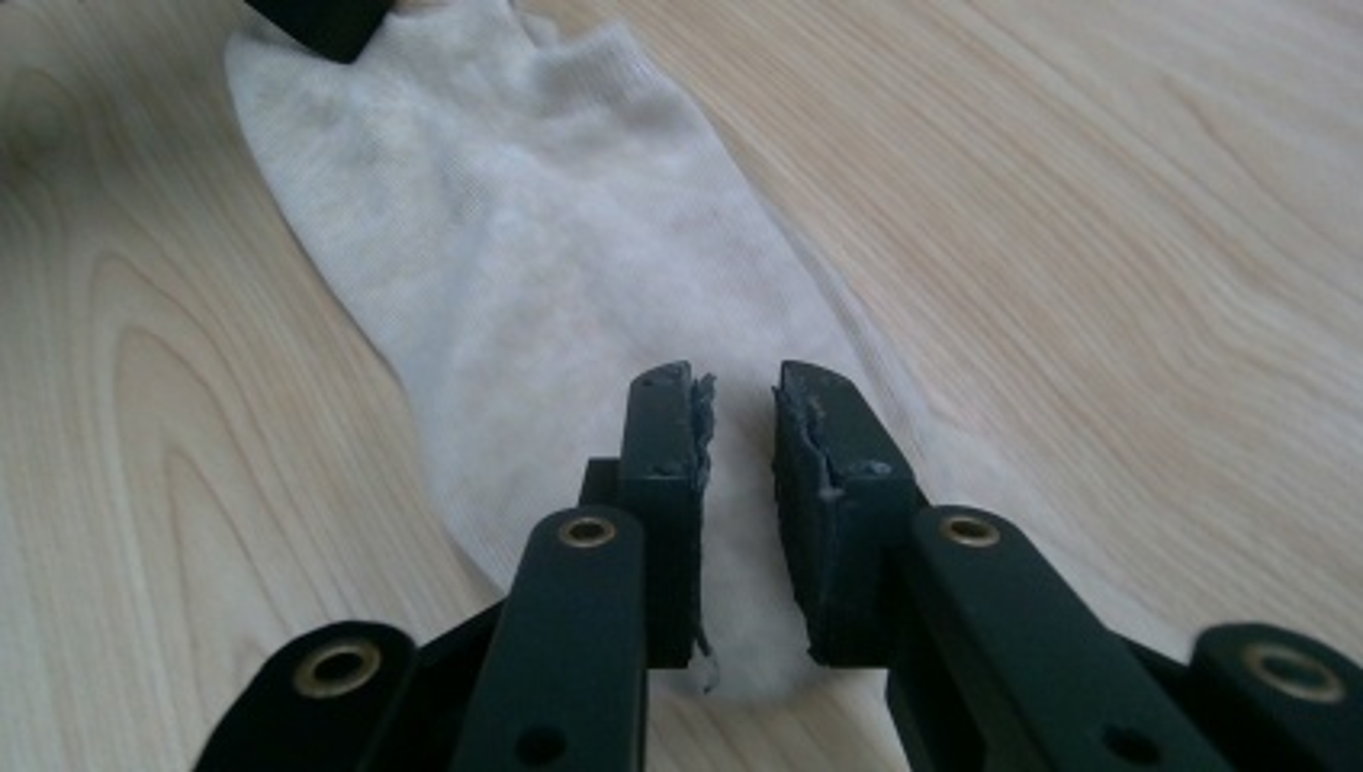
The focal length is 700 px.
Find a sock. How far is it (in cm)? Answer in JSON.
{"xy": [532, 242], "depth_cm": 14.6}
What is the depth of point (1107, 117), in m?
0.15
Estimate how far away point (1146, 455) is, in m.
0.12
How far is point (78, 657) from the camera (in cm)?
13.3
